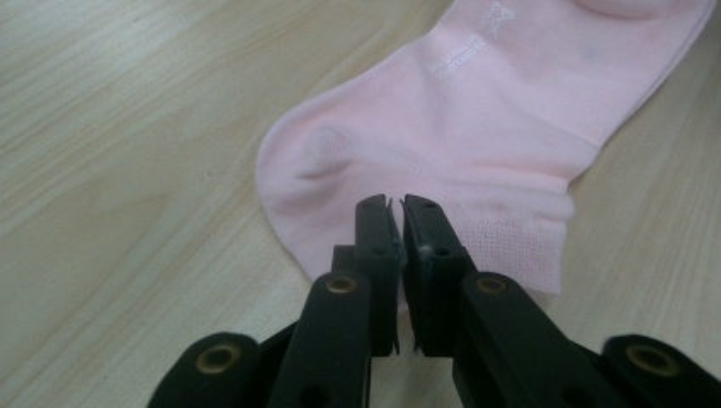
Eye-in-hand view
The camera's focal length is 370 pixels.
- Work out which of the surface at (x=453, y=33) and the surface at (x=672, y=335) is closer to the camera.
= surface at (x=672, y=335)
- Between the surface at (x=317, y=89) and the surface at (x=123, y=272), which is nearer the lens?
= surface at (x=123, y=272)
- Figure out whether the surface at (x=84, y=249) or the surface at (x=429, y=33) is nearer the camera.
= surface at (x=84, y=249)
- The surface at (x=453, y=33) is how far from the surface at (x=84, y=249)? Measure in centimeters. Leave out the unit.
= 15.7
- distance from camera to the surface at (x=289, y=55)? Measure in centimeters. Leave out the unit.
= 15.2
